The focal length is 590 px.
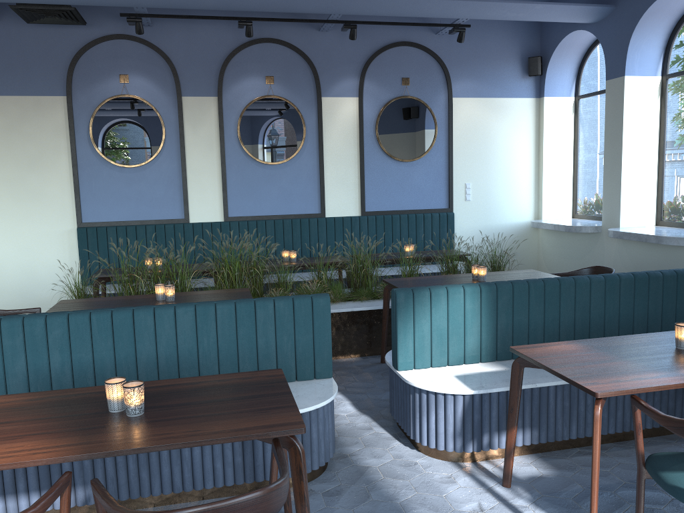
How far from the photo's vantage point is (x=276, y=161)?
24.6ft

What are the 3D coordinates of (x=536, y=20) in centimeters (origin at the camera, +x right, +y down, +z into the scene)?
(223, -271, 680)

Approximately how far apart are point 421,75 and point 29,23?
4732mm

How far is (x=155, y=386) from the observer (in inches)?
100

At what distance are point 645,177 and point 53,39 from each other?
6.95m

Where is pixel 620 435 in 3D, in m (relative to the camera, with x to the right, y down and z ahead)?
(1.68, 1.08, 3.58)

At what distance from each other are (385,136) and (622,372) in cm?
564

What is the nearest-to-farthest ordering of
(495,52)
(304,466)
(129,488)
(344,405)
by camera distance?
1. (304,466)
2. (129,488)
3. (344,405)
4. (495,52)

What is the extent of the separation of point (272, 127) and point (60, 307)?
3.89 metres

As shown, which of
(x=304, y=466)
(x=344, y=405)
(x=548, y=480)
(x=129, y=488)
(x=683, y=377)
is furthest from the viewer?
(x=344, y=405)

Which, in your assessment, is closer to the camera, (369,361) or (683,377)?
(683,377)

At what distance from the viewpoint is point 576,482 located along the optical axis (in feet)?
10.2

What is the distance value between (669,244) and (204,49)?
5560mm

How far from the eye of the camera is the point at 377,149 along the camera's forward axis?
7786 millimetres

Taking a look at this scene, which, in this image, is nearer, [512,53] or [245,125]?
[245,125]

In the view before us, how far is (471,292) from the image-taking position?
365cm

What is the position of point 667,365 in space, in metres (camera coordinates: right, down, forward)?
(1.45, 0.49, 2.64)

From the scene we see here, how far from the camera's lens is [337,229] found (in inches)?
304

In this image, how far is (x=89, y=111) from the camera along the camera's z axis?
6.96m

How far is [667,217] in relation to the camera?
6.70 m

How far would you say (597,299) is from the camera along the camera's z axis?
3.86 m

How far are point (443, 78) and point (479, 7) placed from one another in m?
1.55

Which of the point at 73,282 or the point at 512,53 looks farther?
the point at 512,53
